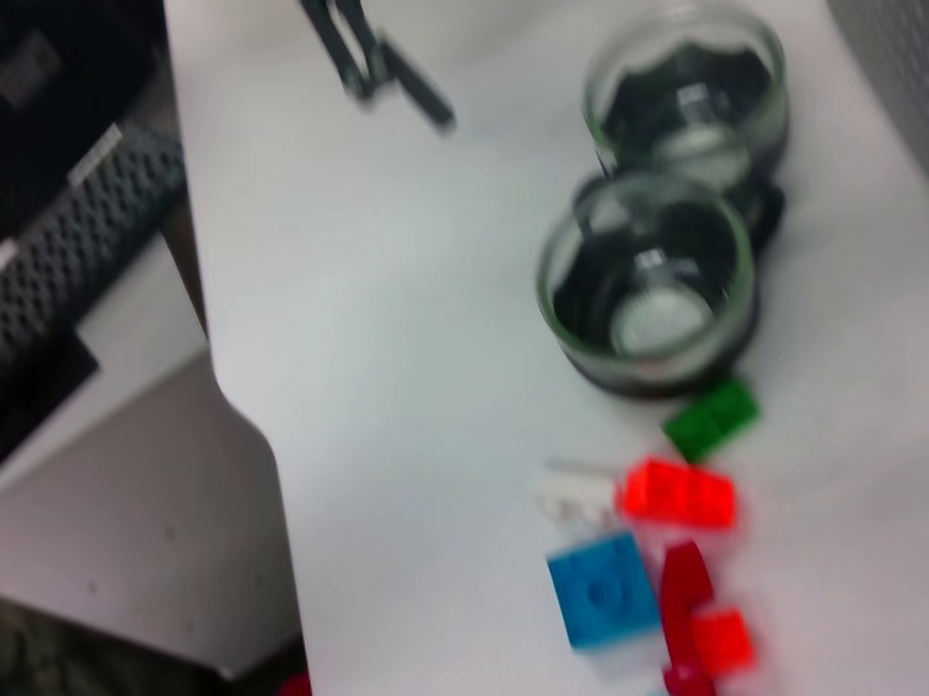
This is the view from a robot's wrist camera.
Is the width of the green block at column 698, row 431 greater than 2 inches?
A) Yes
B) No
B
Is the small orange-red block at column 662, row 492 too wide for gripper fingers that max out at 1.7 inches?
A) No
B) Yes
A
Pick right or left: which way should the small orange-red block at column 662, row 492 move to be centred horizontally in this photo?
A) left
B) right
A
